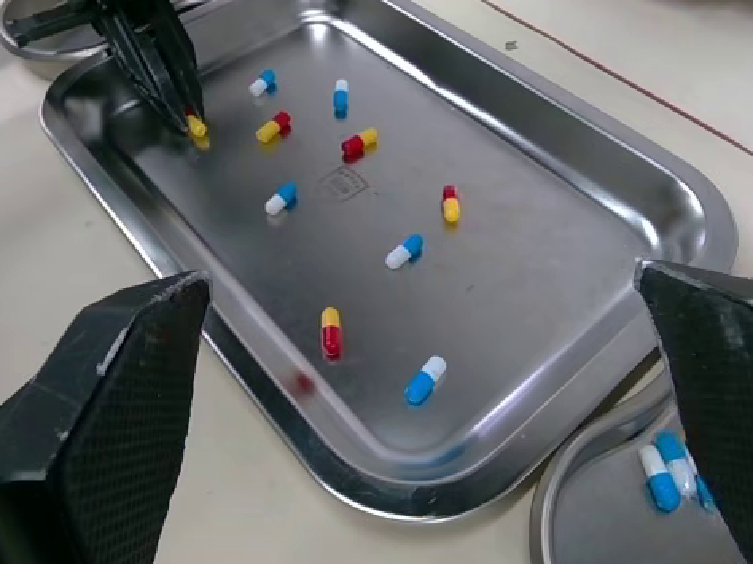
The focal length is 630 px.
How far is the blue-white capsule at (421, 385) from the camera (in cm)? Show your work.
Actual size ≈ 2.2 cm
Edges: (407, 402), (443, 359)
Apparent size = √((443 − 407)² + (402 − 359)²) = 56 px
Distance = focal length × actual size ÷ apparent size = 630 × 2.2 ÷ 56 = 24.8 cm
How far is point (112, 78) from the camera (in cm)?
34.8
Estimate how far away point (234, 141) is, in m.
0.333
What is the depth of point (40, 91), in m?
0.359
